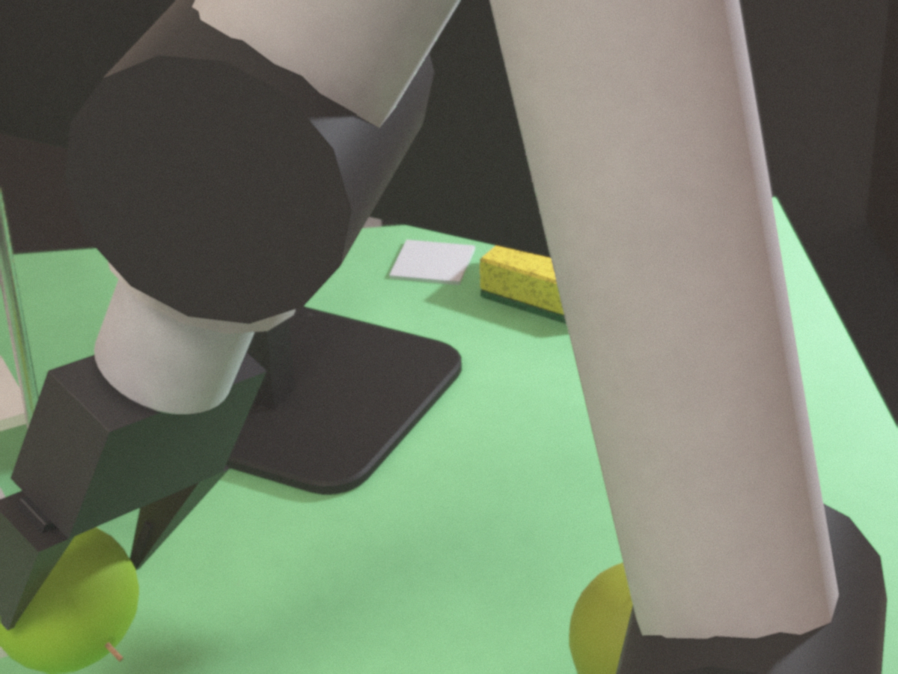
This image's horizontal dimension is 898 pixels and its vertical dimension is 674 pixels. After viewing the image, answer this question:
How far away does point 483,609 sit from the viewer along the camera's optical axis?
1008 millimetres

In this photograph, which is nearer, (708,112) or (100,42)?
(708,112)

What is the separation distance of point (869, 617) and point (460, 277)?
0.584 m

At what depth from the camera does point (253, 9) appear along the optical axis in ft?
2.070

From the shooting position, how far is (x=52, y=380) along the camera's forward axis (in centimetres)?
74.3

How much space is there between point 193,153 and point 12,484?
0.523m

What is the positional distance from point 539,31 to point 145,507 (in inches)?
13.97

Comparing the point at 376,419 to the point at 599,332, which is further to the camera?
the point at 376,419

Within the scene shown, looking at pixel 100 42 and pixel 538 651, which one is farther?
pixel 100 42

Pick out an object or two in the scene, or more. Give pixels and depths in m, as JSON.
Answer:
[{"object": "tile", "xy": [432, 262], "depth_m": 1.316}]

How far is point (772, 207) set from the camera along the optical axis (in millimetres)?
660

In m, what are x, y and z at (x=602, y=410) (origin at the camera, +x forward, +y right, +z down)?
(0.684, 0.056, 0.027)

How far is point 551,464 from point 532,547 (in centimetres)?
7.9

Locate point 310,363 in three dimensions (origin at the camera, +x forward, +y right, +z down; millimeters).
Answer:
(1199, -89, 17)

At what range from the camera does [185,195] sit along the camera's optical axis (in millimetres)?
657

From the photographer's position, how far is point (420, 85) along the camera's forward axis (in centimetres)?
72.2

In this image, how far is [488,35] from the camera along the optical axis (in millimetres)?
978

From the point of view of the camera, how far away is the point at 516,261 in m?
1.257
